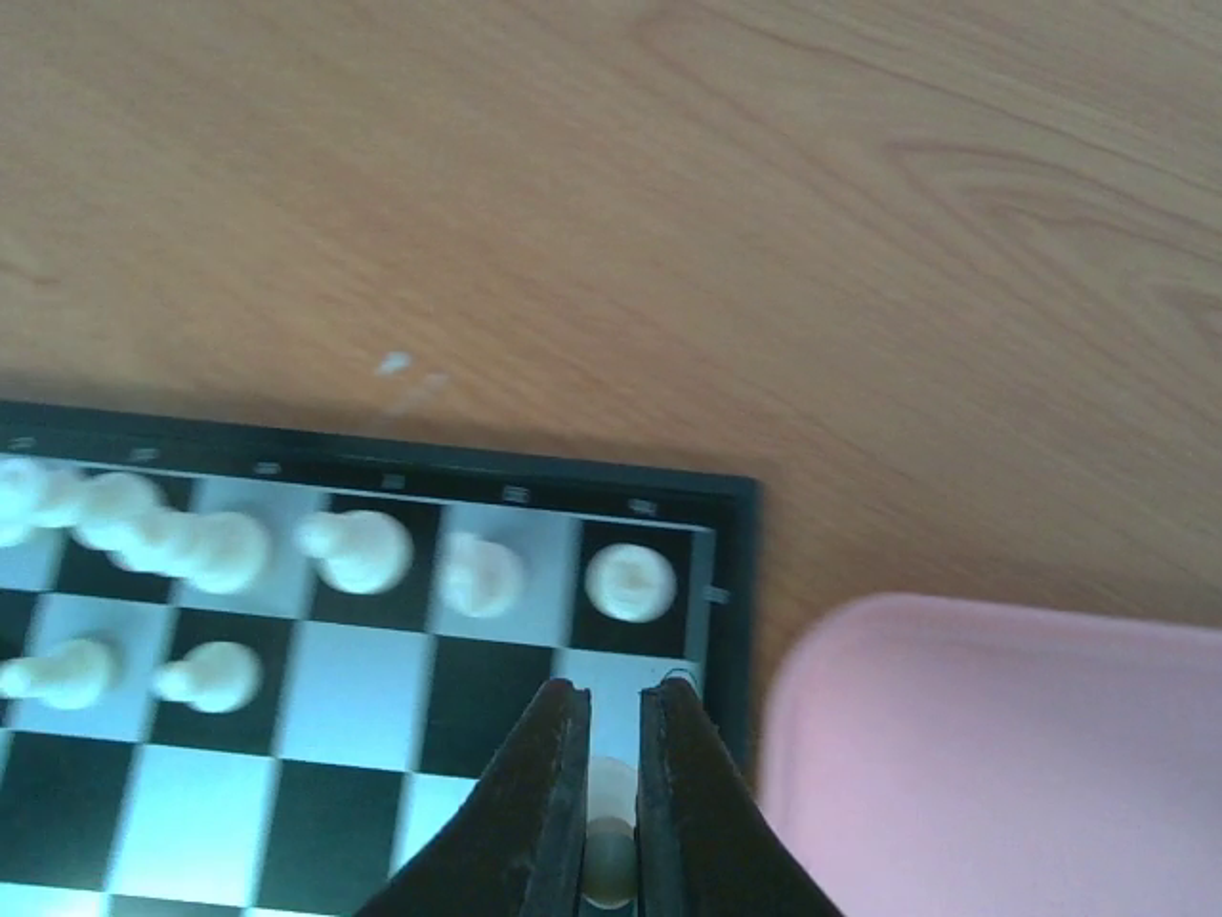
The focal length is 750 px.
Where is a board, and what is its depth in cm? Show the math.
Pixel: (146, 807)
Edge pixels: (125, 660), (747, 660)
Size in the image = 747 - 125 = 622 px
Physical size ≈ 14.9 cm
Depth = focal length · physical size / size in the image = 750 · 14.9 / 622 = 18.0 cm
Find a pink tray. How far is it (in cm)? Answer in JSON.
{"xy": [974, 759], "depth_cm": 18.8}
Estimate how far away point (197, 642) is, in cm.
17.7
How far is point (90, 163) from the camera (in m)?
0.224
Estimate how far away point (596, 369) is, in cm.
21.3
